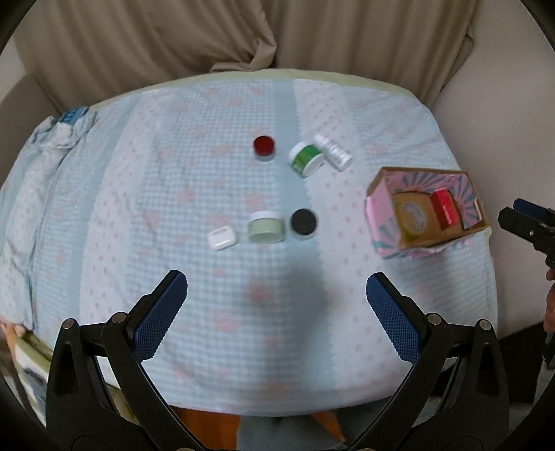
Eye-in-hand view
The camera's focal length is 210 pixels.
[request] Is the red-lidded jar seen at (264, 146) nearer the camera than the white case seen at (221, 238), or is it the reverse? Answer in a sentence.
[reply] Comparing how far the red-lidded jar seen at (264, 146) and the white case seen at (221, 238) are from the camera, the nearer is the white case.
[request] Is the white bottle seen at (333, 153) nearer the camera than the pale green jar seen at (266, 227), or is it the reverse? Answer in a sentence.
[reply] Comparing how far the white bottle seen at (333, 153) and the pale green jar seen at (266, 227) are from the camera, the nearer is the pale green jar.
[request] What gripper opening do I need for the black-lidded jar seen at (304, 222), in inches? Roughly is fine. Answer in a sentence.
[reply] The width across the black-lidded jar seen at (304, 222) works out to 2 inches.
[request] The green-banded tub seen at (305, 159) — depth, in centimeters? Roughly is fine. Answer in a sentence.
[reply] The green-banded tub seen at (305, 159) is at a depth of 48 centimeters.
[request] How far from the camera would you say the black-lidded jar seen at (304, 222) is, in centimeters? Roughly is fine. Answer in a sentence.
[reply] The black-lidded jar seen at (304, 222) lies at roughly 44 centimeters from the camera.
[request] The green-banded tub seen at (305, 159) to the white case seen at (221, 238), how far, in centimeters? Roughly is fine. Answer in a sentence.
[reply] The estimated distance from the white case seen at (221, 238) to the green-banded tub seen at (305, 159) is 26 centimeters.
